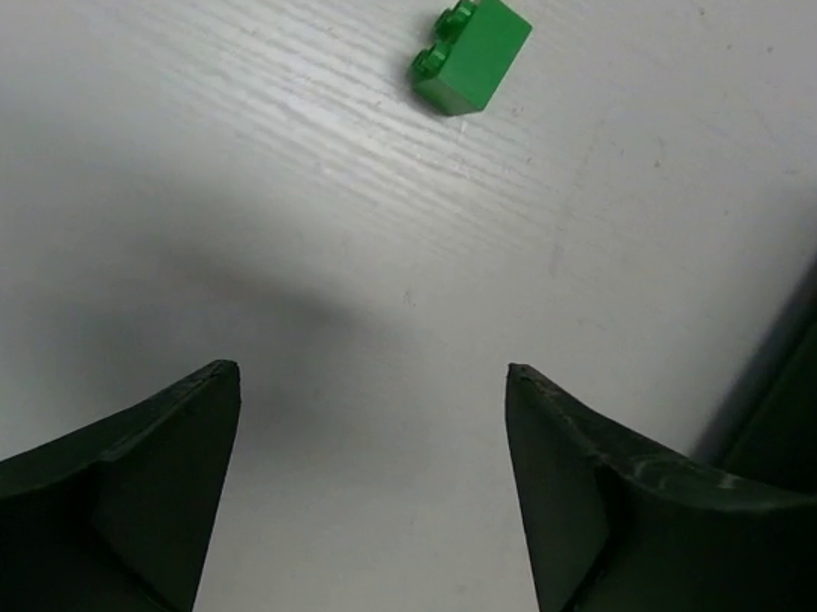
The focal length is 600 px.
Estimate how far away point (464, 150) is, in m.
0.228
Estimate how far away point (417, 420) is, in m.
0.252
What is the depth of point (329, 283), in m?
0.229
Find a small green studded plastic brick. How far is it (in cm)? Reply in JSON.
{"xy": [480, 35], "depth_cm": 18.9}
